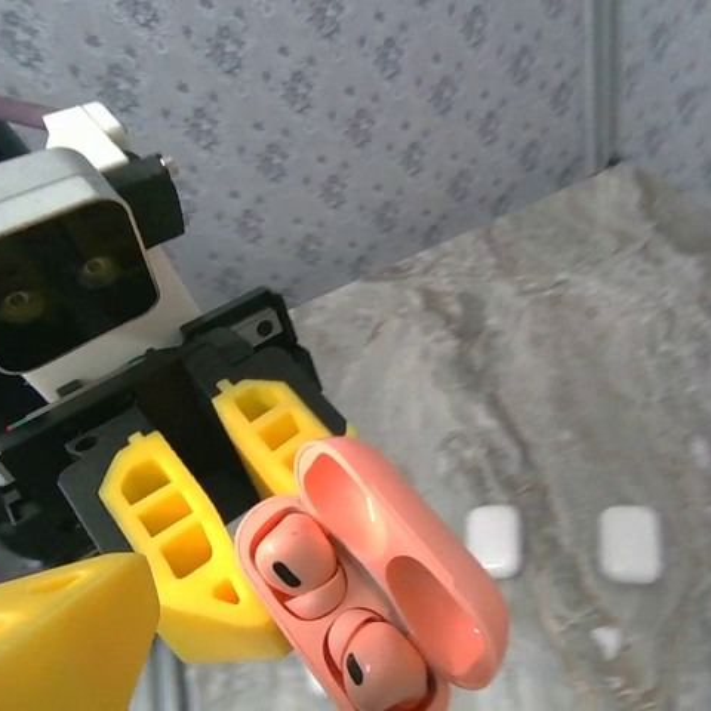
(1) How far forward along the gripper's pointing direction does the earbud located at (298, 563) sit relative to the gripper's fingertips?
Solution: Moving straight along its axis, the tool tip reaches the level of the earbud located at (298, 563) after 1.9 centimetres.
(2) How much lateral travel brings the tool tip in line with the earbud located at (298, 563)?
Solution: To line the gripper up with the earbud located at (298, 563), it needs to move 2.9 centimetres to the left.
